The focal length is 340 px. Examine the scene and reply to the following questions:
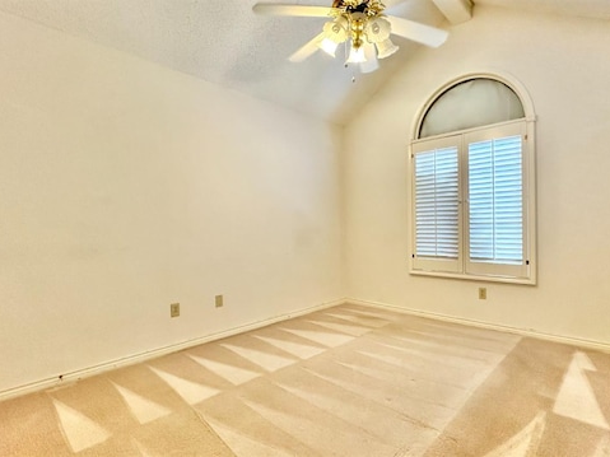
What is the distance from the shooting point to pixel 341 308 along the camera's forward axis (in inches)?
162

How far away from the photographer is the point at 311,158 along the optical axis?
411 cm

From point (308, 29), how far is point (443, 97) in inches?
61.6

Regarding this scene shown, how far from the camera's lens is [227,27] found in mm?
2764

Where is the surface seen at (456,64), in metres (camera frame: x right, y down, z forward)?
(1.55, -1.68, 3.36)

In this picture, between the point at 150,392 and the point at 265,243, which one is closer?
the point at 150,392

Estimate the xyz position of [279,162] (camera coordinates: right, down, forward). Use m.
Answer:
(-0.26, -0.72, 3.79)

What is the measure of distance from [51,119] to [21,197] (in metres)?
0.55

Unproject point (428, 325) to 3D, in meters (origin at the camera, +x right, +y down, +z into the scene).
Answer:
(1.24, 0.96, 3.31)

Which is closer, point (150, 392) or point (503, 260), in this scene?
point (150, 392)

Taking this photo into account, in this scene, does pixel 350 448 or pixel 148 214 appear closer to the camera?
pixel 350 448

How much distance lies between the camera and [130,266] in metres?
2.82

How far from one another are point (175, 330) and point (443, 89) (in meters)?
3.47

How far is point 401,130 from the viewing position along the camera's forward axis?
3839mm

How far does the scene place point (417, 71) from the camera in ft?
12.1

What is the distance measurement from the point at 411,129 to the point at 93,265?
320cm

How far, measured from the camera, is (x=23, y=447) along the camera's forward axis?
1759mm

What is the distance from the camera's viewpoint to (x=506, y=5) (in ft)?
9.66

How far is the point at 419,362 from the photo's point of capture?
96.5 inches

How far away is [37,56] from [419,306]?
3.79 m

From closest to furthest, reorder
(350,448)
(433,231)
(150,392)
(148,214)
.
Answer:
1. (350,448)
2. (150,392)
3. (148,214)
4. (433,231)

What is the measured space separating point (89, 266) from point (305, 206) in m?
2.14

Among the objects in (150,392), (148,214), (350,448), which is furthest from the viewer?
(148,214)
